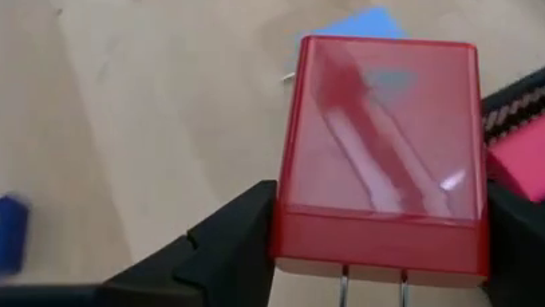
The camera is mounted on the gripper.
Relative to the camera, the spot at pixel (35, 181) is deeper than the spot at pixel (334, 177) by 15 cm.
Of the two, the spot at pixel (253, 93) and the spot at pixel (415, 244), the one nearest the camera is the spot at pixel (415, 244).
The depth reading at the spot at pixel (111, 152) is 25 cm.
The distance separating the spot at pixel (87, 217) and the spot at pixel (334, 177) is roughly 18 cm.
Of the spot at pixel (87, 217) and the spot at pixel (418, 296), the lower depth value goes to the spot at pixel (418, 296).
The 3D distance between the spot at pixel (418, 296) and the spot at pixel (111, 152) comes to 17 cm.
